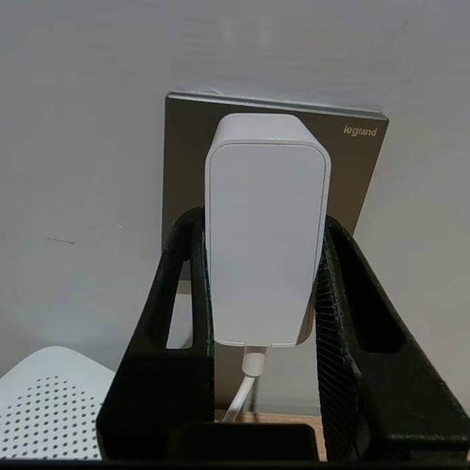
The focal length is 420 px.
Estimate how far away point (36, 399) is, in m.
0.216
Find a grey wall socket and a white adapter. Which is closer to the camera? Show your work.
Grey wall socket: at (365, 170), depth ≈ 18.0 cm
White adapter: at (267, 229), depth ≈ 10.5 cm
Compare the depths: 10.5 < 18.0
Closer: white adapter
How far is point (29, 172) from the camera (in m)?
0.187
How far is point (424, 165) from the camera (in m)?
0.191
